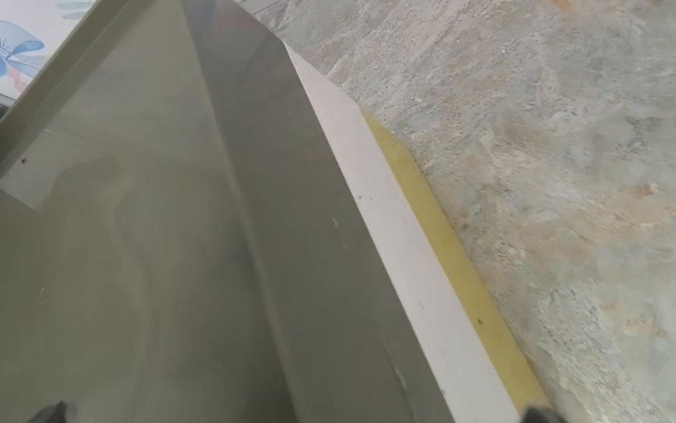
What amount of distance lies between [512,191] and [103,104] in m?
0.235

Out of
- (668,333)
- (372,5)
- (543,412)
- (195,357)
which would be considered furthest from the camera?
(372,5)

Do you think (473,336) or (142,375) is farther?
(473,336)

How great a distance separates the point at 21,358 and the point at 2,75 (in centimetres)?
58.0

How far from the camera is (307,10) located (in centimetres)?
43.4

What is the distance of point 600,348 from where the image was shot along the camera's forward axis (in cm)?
26.1

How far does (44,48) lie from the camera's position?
55.0 centimetres

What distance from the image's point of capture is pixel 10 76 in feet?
1.979

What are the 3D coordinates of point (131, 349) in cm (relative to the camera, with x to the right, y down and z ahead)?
(-7.2, 4.4, 16.3)

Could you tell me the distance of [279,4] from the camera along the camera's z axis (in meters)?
0.459

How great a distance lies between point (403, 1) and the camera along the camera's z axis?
376mm

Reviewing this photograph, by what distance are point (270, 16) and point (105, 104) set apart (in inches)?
12.05

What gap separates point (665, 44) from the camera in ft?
0.898

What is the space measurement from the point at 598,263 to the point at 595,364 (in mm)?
49

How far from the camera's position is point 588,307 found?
26.7cm

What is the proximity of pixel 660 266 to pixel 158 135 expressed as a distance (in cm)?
25.1

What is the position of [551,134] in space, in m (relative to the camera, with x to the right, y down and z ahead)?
(0.130, -0.045, 0.295)

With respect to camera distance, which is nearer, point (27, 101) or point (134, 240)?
point (134, 240)

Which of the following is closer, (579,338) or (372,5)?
(579,338)

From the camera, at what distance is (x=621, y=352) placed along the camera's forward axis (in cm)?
25.6

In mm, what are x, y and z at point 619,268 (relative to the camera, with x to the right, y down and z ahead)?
(147, 27, 264)

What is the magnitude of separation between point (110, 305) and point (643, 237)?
26.0cm

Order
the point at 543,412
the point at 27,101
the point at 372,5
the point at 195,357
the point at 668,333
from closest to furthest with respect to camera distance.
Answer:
the point at 543,412, the point at 195,357, the point at 27,101, the point at 668,333, the point at 372,5
